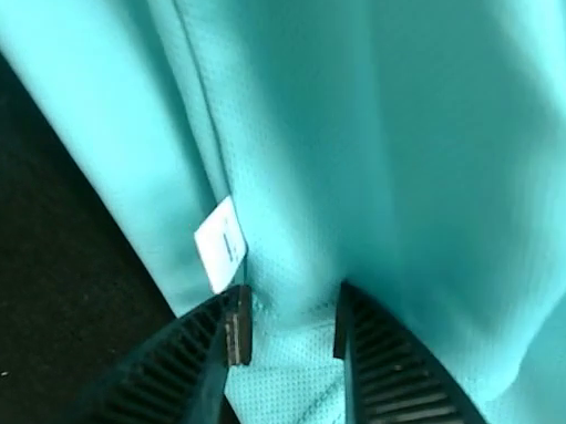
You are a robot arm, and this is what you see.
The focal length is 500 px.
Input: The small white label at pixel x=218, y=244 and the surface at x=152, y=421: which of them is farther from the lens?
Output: small white label at pixel x=218, y=244
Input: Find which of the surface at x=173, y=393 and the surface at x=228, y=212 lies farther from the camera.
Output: surface at x=228, y=212
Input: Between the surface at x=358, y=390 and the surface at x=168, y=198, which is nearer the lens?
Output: surface at x=358, y=390
